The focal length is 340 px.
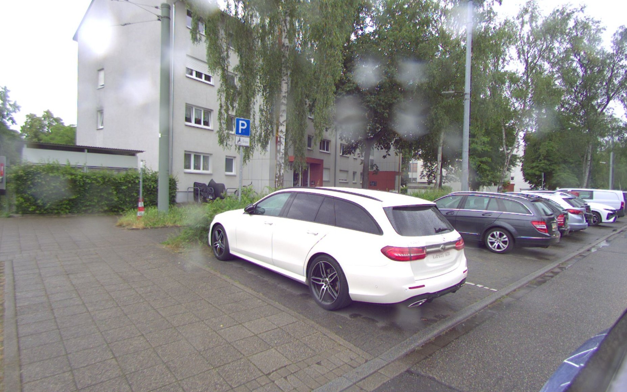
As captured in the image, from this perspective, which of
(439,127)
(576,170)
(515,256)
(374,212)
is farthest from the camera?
(576,170)

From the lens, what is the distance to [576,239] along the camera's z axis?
37.7 ft

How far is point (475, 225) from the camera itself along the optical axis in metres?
8.90

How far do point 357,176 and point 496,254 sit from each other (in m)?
30.0

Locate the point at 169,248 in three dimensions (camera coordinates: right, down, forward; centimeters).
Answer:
(-294, 104, 681)

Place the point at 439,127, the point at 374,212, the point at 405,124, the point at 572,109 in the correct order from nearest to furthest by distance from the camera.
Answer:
the point at 374,212 < the point at 439,127 < the point at 405,124 < the point at 572,109

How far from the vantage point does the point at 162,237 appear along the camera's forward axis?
26.4ft

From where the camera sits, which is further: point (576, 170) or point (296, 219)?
point (576, 170)

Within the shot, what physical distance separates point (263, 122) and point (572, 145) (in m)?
33.1

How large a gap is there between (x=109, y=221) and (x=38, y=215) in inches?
100.0

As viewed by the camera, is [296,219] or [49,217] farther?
[49,217]

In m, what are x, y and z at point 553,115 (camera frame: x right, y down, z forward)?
(19.77, -6.37, 28.33)

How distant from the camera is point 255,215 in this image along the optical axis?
5598 millimetres

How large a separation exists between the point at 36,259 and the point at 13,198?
22.0ft

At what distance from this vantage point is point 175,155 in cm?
1855

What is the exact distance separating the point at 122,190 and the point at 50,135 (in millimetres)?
54784

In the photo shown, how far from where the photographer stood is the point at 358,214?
4103 millimetres

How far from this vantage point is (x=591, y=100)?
29154 millimetres

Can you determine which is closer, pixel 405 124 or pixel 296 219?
pixel 296 219

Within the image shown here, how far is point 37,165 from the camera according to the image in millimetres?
11022

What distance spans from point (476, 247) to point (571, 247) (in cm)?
312

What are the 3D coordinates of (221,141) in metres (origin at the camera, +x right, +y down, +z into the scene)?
(-3.31, -1.87, 12.01)

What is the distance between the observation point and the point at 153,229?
901 cm
